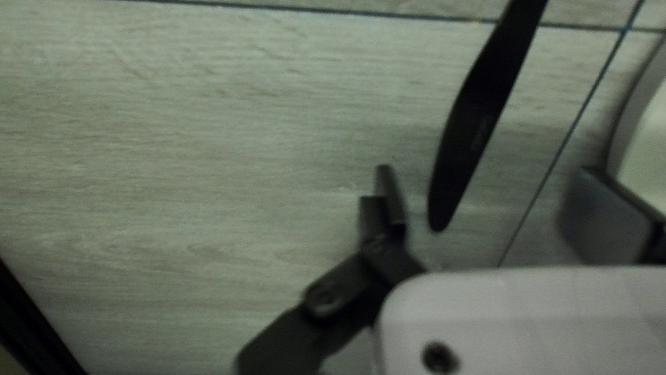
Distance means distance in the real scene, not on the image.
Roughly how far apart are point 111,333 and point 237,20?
26.1cm

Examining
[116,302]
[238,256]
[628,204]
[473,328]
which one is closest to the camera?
[473,328]

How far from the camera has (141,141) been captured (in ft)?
0.576

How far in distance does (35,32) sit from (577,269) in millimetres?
197

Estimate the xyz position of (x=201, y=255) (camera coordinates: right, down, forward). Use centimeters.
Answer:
(-7.6, 4.3, 22.6)

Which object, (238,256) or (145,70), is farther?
(238,256)

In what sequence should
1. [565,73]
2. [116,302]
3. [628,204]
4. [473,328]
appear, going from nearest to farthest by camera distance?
1. [473,328]
2. [628,204]
3. [565,73]
4. [116,302]

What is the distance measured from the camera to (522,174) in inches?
7.30

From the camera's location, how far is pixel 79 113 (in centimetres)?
16.6

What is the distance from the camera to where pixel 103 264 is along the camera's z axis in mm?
232

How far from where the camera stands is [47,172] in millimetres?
187

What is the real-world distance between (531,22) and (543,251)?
0.139m

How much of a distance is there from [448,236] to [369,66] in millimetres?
112

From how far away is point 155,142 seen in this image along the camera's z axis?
17.6 cm

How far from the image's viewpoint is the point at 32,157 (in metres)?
0.181

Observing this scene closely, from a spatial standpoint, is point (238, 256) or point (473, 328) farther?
point (238, 256)

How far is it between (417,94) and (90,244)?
0.669 ft

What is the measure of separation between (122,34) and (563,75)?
0.584 feet

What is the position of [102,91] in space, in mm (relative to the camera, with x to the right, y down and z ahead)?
(-96, -40, 160)

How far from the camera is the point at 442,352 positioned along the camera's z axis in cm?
6.9

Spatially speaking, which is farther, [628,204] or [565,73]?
[565,73]

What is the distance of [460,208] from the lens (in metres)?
0.200

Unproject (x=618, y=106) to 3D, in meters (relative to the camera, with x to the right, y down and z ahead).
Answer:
(0.127, -0.034, 0.161)
